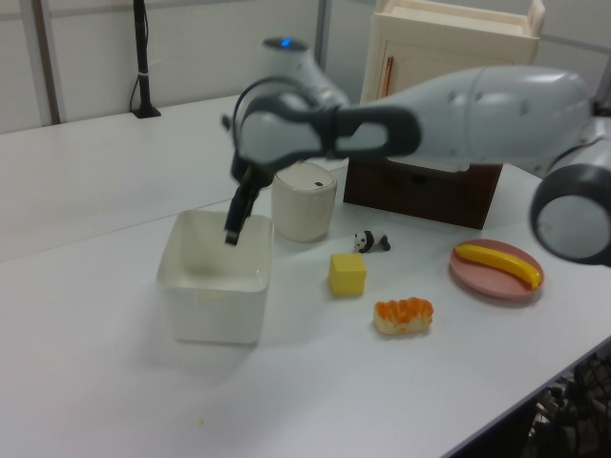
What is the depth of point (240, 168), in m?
0.936
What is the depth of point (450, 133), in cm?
66.1
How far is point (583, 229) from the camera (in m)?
0.557
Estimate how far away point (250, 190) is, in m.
0.953
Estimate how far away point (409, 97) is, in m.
0.672
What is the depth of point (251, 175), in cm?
93.5
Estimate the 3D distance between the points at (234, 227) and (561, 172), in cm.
53.0
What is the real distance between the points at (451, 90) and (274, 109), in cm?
22.2
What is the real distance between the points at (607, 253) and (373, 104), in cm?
29.9
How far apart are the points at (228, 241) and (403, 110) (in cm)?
44.2
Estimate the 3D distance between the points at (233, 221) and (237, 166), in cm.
9.5
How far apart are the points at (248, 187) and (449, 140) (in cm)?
38.3
